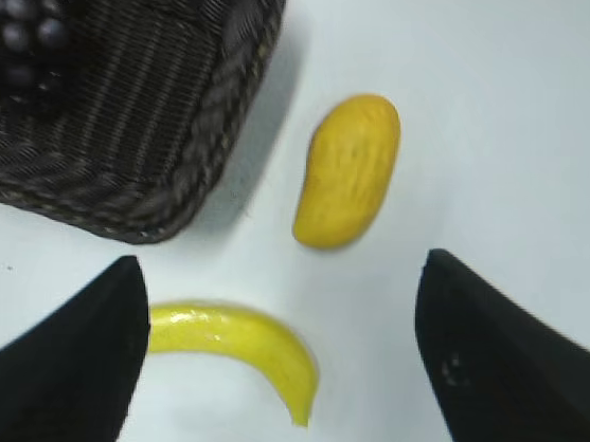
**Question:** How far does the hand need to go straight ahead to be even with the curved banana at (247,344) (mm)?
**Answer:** 168 mm

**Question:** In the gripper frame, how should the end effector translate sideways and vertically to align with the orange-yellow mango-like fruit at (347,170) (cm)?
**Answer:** 4.3 cm to the right, 5.2 cm down

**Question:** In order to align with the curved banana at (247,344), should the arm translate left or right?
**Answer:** left

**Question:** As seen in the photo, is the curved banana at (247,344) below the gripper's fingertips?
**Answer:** yes

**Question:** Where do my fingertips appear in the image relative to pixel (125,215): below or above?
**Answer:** below

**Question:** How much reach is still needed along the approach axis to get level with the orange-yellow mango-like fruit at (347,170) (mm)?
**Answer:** 202 mm

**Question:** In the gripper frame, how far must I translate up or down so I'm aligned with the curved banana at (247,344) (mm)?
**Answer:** 160 mm down

